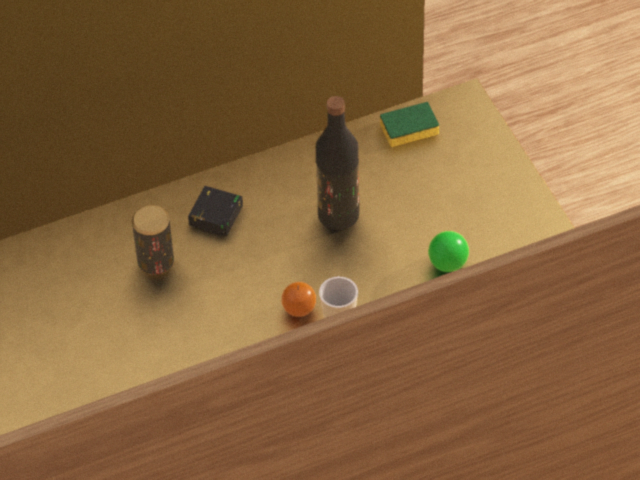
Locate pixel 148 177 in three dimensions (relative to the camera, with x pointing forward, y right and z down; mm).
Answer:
(4533, -344, -125)

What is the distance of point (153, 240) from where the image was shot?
3.944 metres

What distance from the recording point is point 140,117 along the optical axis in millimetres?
4391

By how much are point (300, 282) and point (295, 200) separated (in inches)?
9.19

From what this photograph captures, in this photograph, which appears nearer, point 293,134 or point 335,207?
point 335,207

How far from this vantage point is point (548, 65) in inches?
207.60

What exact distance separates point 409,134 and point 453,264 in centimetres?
33.1

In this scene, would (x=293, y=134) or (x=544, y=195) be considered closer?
(x=544, y=195)

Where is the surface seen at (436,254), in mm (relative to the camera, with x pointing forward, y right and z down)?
(3970, 205, 25)

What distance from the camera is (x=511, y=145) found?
13.770ft

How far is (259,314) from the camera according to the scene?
3.965 meters

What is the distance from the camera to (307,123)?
461.3cm

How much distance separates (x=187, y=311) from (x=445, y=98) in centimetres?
68.4

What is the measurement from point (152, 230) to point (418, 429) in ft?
2.097

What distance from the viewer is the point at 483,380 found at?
3580mm

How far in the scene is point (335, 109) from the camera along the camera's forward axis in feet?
12.664

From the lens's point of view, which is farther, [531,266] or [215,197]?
[215,197]

